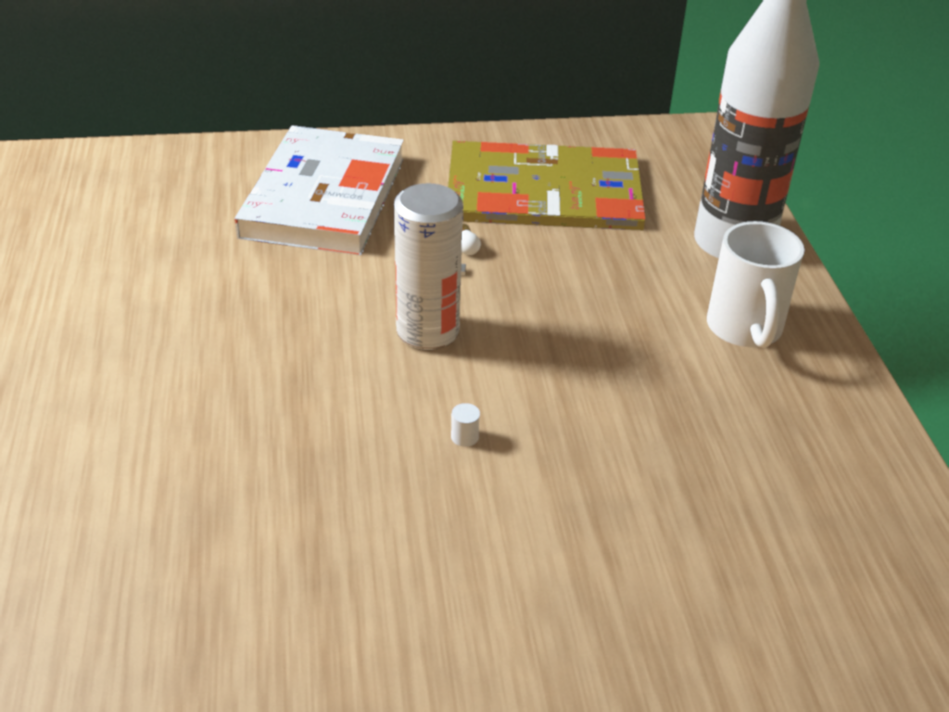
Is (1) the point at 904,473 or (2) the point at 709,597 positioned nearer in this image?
(2) the point at 709,597

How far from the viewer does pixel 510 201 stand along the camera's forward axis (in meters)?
1.11

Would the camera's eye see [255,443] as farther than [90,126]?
No

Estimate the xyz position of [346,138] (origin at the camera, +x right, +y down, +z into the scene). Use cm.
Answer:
(-13.0, -22.0, 117.4)

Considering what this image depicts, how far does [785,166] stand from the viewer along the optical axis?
1013mm

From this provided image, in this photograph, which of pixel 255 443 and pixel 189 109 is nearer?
pixel 255 443

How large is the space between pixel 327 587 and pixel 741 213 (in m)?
0.51

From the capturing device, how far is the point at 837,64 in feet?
10.11

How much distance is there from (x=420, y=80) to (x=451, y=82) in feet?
0.13

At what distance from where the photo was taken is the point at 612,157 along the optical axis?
3.883ft

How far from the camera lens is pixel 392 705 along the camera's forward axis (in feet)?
2.32

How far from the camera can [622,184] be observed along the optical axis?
1145 millimetres

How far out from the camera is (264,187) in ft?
3.61

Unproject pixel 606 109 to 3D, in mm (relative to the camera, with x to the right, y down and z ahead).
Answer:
(174, -325, 1528)

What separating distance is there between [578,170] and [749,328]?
0.28 m

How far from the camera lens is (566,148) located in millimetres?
1193

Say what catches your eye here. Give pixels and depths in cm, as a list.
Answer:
- cap (465, 425): 86.4 cm
- can (428, 265): 90.1 cm

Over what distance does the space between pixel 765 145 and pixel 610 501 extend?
0.36 meters
